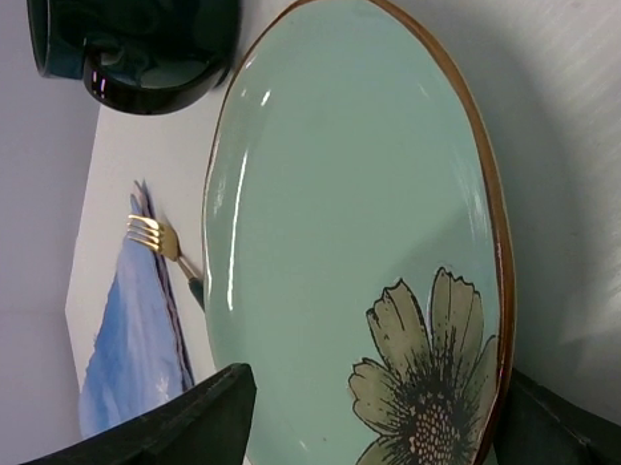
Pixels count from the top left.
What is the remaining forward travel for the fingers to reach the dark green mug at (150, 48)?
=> 16.9 centimetres
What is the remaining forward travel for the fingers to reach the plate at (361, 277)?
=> 5.2 centimetres
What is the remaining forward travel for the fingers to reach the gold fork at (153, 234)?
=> 21.5 centimetres
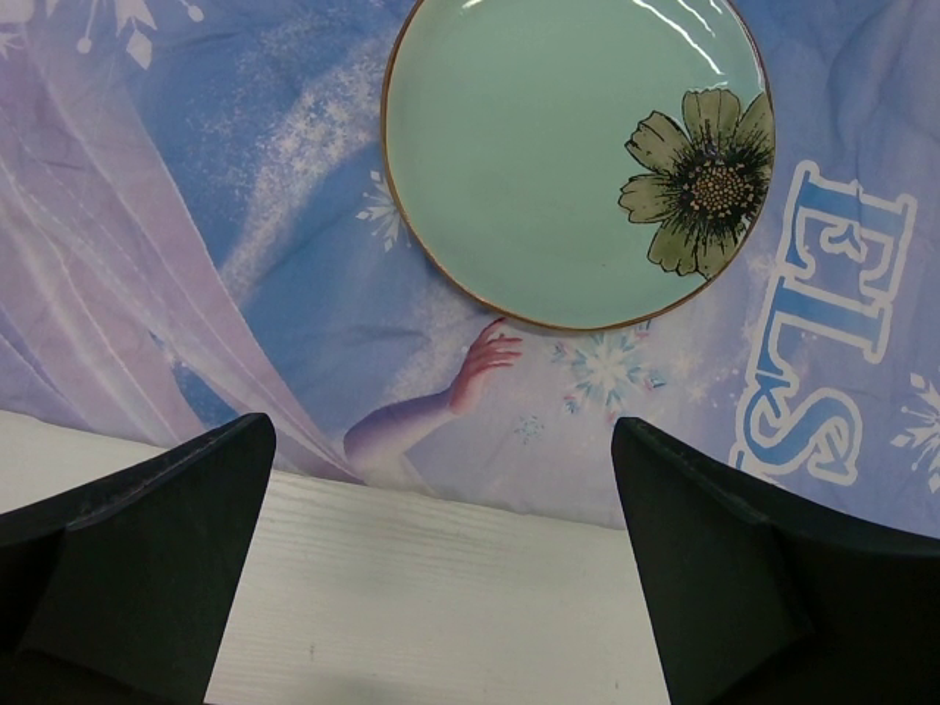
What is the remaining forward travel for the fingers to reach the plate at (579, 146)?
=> 19.0 centimetres
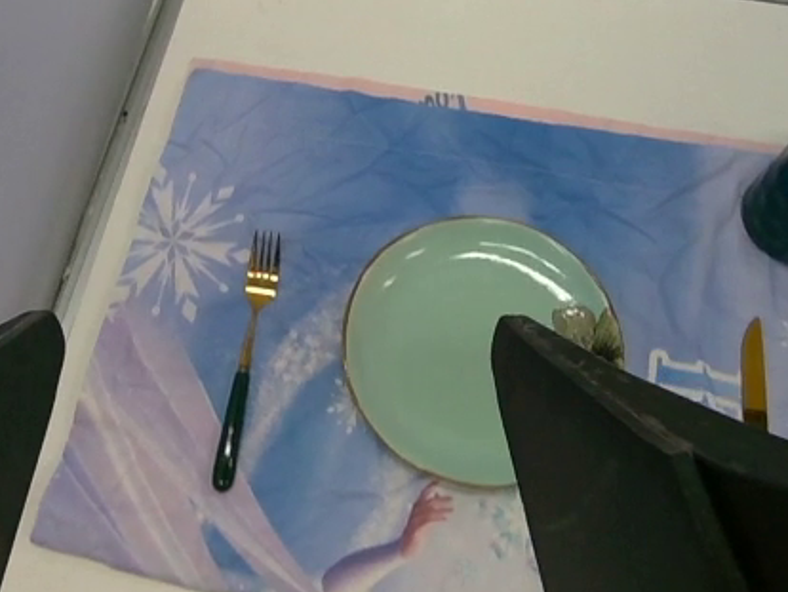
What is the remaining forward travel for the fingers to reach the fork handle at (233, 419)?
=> 15.3 centimetres
